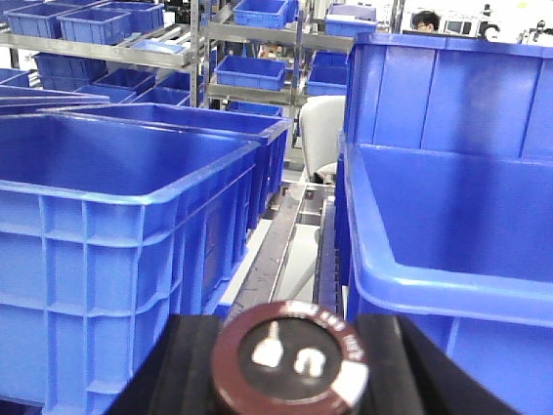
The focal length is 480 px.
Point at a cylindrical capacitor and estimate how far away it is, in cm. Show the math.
Position in the image: (291, 371)
Edges: (214, 384), (364, 384)
Size in the image = 364 - 214 = 150 px
Physical size ~ 2.6 cm
Distance = focal length * physical size / size in the image = 480 * 2.6 / 150 = 8.3 cm
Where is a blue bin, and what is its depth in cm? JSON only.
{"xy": [122, 238], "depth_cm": 30.7}
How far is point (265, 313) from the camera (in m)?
0.096
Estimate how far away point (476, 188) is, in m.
0.649
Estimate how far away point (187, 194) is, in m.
0.369
